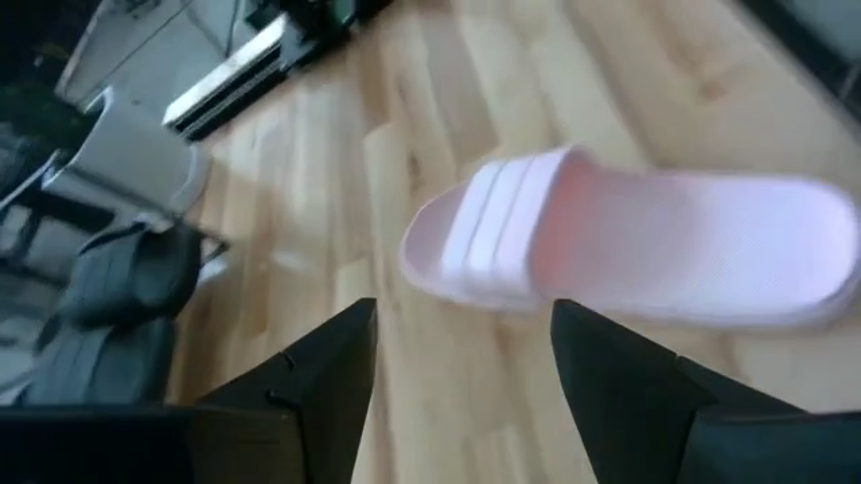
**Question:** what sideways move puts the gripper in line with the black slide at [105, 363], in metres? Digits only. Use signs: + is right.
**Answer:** -0.288

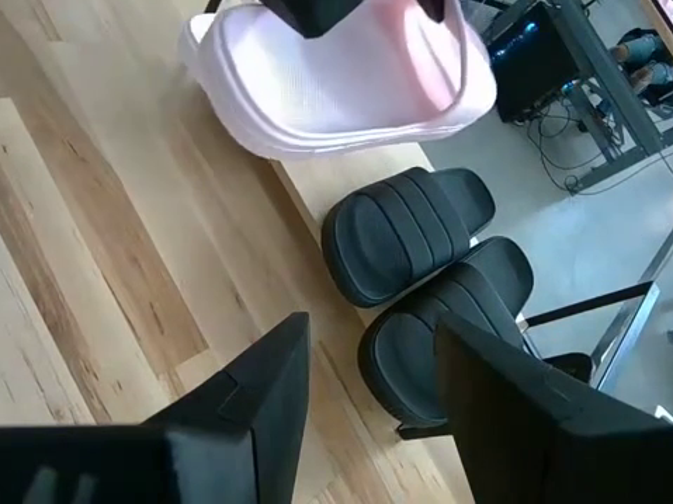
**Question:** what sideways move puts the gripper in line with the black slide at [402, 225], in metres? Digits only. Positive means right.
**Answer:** +0.044

